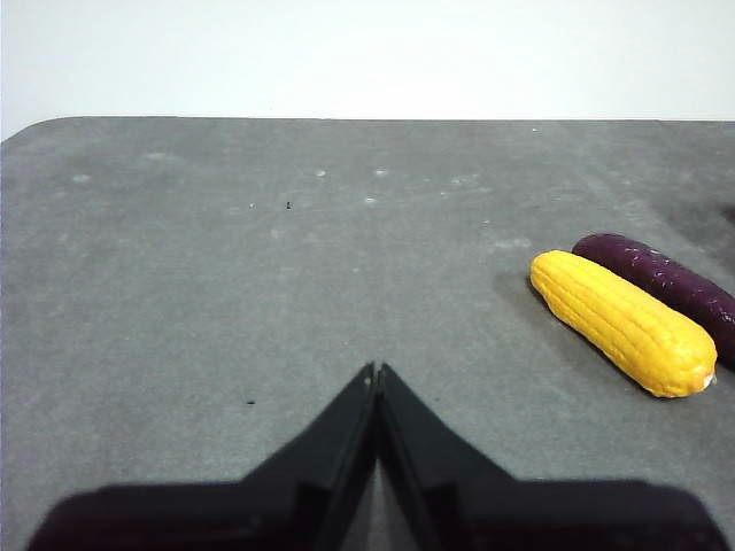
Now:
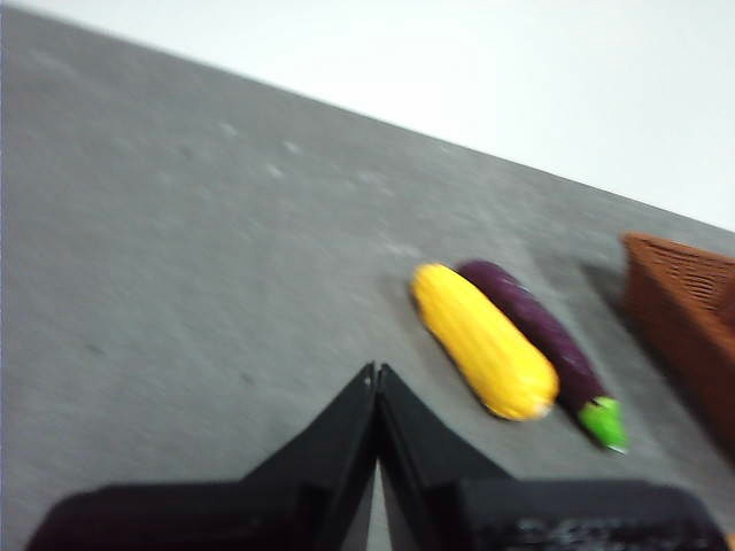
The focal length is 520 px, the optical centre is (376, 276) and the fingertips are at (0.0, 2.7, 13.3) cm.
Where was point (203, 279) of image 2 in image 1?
[323, 316]
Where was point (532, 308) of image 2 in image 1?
[669, 271]
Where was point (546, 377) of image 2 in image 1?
[701, 343]
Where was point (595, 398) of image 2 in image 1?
out of view
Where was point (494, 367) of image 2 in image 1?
[640, 345]
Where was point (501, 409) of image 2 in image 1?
[660, 388]
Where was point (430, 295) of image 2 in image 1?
[549, 284]
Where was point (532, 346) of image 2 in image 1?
[676, 313]
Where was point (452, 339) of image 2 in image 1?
[587, 324]
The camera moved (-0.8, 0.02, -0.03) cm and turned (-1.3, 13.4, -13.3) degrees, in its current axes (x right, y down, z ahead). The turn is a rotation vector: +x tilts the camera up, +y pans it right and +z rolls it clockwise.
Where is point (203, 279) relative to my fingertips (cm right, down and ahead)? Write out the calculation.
Match in image 1: (323, 316)
Lens distortion: small, but there's too little parallax to triangulate reliably
Estimated depth ~ 31.9 cm
Right of the camera = (x - centre x) * depth / focal length = (203 - 376) * 31.9 / 520 = -10.6 cm
Down from the camera = (y - centre y) * depth / focal length = (279 - 276) * 31.9 / 520 = 0.2 cm
Offset = (right, down, depth) - fingertips = (-10.6, 0.2, 31.9) - (0.0, 2.7, 13.3) = (-10.6, -2.5, 18.6) cm
Would closing now pinch that exact spot? no
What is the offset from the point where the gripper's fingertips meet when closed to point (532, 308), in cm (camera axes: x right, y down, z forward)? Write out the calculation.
Match in image 1: (669, 271)
Lens distortion: small, but there's too little parallax to triangulate reliably
Estimated depth ~ 36.4 cm
Right of the camera = (x - centre x) * depth / focal length = (532 - 376) * 36.4 / 520 = 10.9 cm
Down from the camera = (y - centre y) * depth / focal length = (308 - 276) * 36.4 / 520 = 2.2 cm
Offset = (right, down, depth) - fingertips = (10.9, 2.2, 36.4) - (0.0, 2.7, 13.3) = (10.9, -0.5, 23.1) cm
Would closing now pinch that exact spot? no
